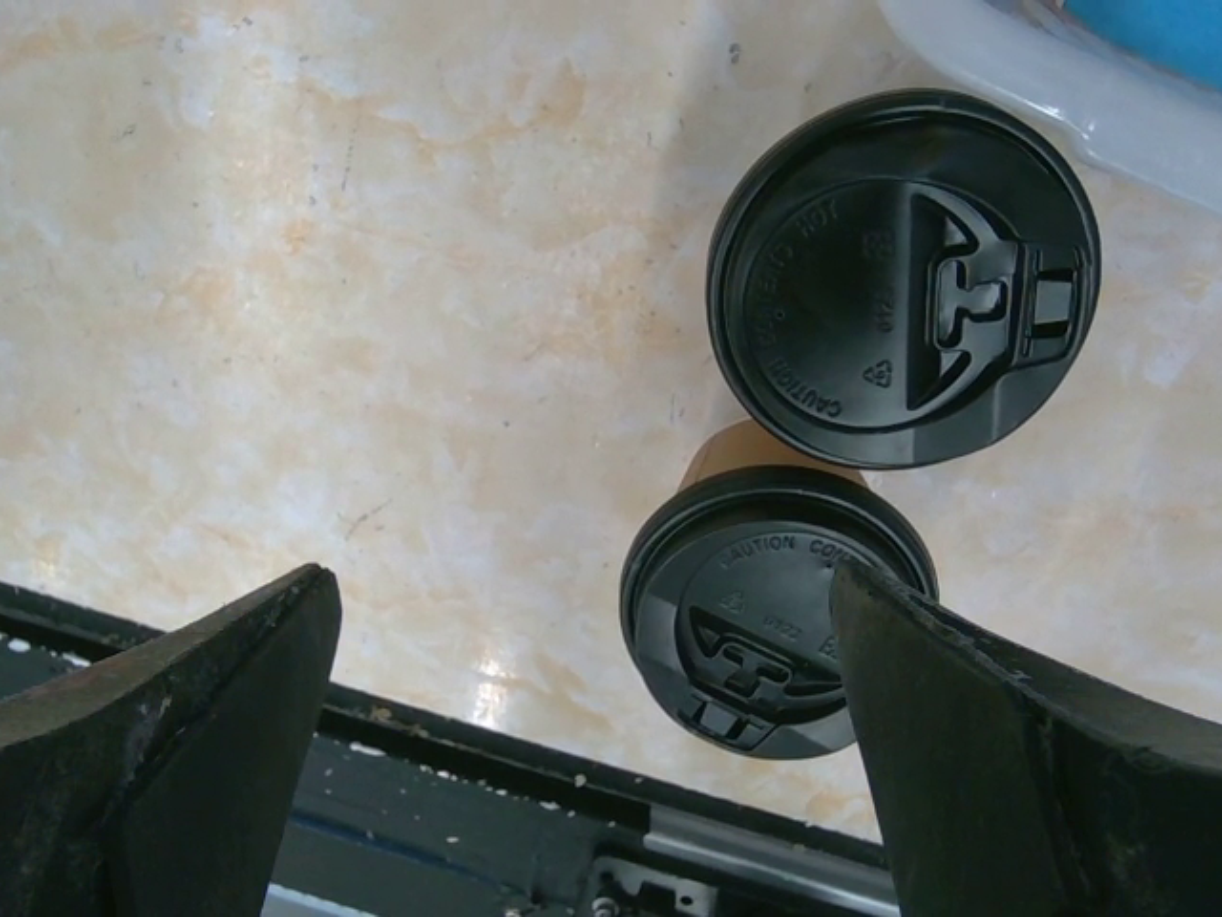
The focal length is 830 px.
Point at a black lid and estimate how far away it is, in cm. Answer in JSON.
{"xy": [905, 266], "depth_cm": 18.4}
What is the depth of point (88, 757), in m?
0.08
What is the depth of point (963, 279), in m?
0.18
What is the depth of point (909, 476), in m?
0.31
